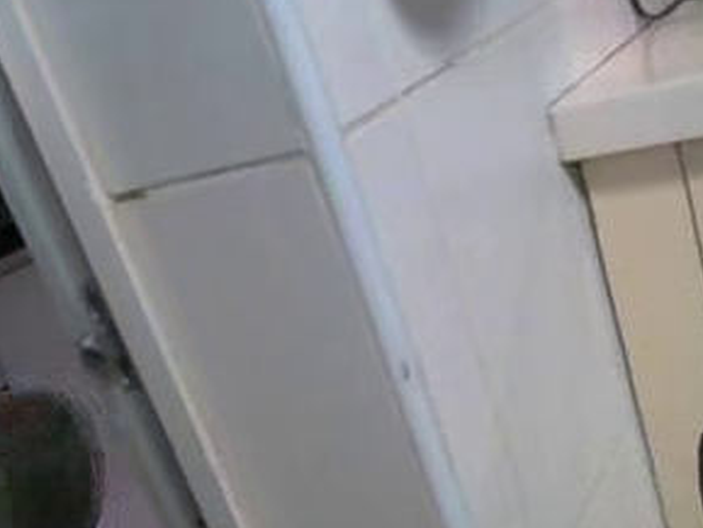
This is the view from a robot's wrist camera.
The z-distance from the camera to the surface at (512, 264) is 54.5 cm.
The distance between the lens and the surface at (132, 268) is 49.4 cm.
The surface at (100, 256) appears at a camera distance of 49.1 cm.
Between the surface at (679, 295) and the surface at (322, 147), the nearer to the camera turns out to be the surface at (322, 147).
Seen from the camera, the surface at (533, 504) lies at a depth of 53.9 cm.
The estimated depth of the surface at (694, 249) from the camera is 59.8 cm.
